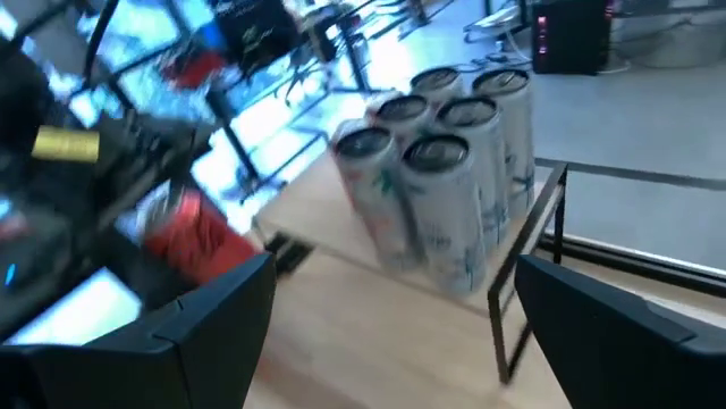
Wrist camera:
Which direction, right or left, is a sideways-moving arm going if it passes over the silver can @ (366, 151) before the red can @ (190, 238)?
left

A cursor meant for the red can @ (190, 238) was placed on the silver can @ (366, 151) by mistake. Which direction, as seen in this photo, corrects it: left or right?
left

